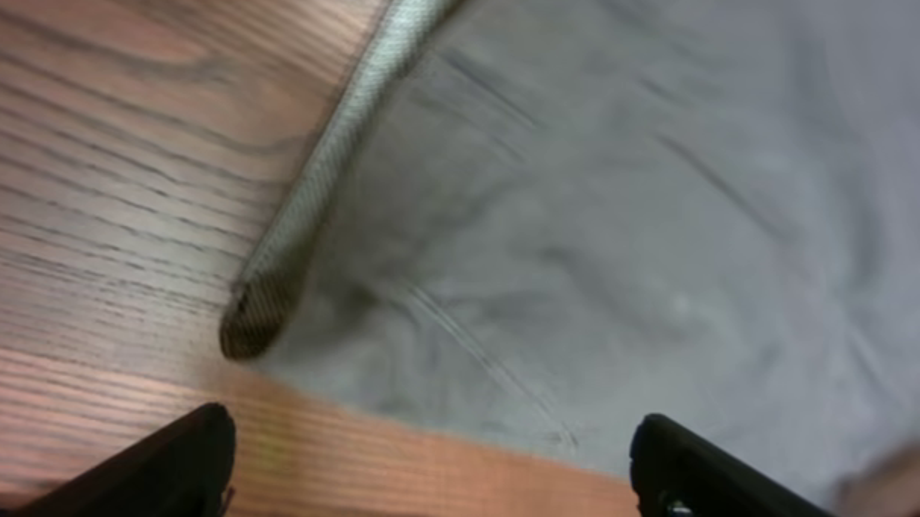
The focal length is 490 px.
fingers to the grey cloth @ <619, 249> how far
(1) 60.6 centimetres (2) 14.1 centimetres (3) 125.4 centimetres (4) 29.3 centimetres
2
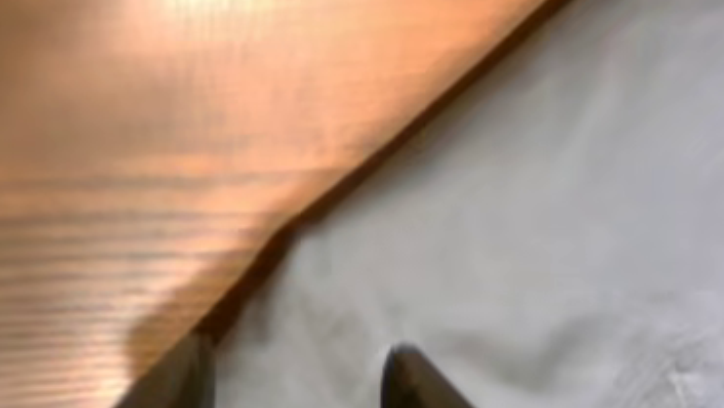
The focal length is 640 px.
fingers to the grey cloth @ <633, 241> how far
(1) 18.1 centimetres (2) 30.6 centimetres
1
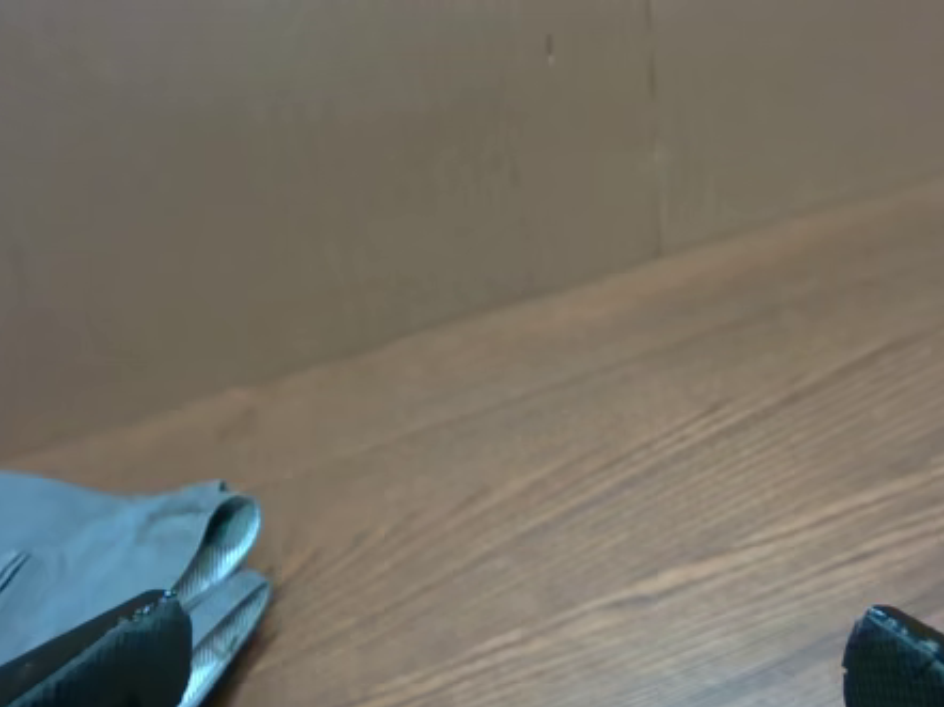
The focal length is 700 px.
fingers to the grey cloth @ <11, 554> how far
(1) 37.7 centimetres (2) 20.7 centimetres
1
